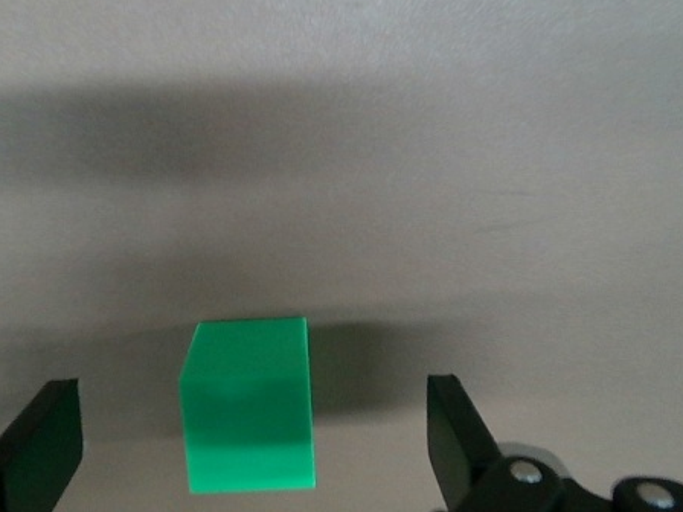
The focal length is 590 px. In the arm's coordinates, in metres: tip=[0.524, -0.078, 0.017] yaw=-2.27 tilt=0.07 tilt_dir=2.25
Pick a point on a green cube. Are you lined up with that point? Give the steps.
Green cube: at (249, 406)
Spot straight below the gripper: (254, 387)
Error right in the image: about 0.000 m
Error up in the image: about 0.004 m
Image right, in the arm's axes = (cos(yaw), sin(yaw)) = (cos(-2.27), sin(-2.27)) = (-0.644, -0.765)
Image up, in the arm's axes = (-sin(yaw), cos(yaw)) = (0.765, -0.644)
Move = error right * image right + error up * image up = 0.000 * (-0.644, -0.765) + 0.004 * (0.765, -0.644) = (0.003, -0.003) m
Goal = tip + move = (0.524, -0.078) + (0.003, -0.003) = (0.527, -0.081) m
Length of the move = sqrt(0.003^2 + (-0.003)^2) = 0.004 m
Lined up (within 0.02 m)? 0.004 < 0.02, so yes
